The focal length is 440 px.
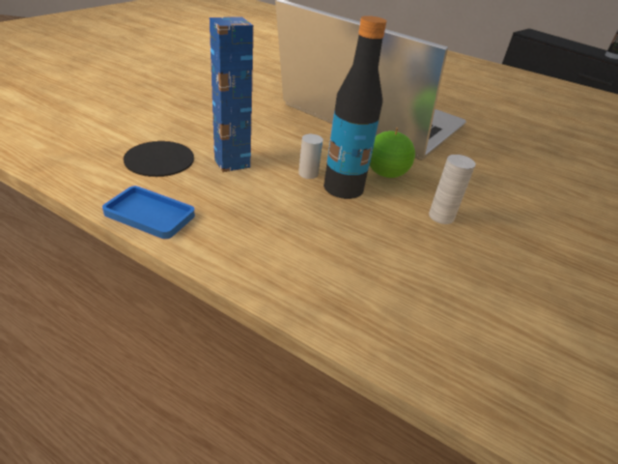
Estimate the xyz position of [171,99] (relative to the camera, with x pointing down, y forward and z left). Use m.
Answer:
(-0.250, 0.832, 0.260)

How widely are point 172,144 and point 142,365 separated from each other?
0.707 metres

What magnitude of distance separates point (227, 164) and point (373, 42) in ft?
0.871

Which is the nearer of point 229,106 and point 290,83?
point 229,106

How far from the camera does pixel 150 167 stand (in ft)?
2.079

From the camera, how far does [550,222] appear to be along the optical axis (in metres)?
0.636

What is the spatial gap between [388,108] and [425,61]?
106 millimetres

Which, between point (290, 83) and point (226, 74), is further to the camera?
point (290, 83)

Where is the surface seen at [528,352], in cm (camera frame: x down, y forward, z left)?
(12.2, 44.7, -22.2)

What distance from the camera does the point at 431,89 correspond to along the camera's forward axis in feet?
2.122

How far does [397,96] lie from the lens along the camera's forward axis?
2.265 feet

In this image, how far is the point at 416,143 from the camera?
725 mm

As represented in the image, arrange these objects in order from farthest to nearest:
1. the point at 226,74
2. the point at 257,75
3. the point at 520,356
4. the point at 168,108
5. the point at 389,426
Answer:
the point at 389,426 → the point at 257,75 → the point at 168,108 → the point at 226,74 → the point at 520,356

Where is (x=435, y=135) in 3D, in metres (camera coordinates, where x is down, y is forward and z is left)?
(-0.174, 0.797, -0.229)

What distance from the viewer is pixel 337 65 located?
2.379ft

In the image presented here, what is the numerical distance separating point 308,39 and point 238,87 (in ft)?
0.705

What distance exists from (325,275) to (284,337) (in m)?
0.095

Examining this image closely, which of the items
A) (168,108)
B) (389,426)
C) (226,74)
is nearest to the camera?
(226,74)

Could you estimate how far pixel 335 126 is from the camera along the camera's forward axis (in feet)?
1.895

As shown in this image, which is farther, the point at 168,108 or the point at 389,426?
the point at 389,426

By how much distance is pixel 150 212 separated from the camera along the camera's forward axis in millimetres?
556

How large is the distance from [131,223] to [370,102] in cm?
32.5

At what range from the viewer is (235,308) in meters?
0.465
